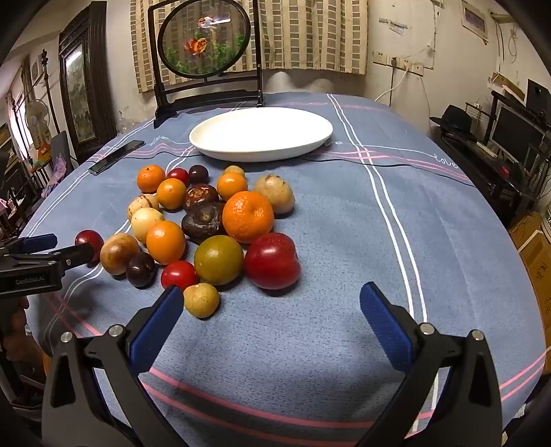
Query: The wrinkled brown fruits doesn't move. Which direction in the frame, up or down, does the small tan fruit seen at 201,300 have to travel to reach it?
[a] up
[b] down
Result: [a]
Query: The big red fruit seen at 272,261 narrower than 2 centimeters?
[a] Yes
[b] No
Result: [b]
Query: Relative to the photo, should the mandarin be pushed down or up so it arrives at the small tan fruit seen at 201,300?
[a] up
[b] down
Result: [b]
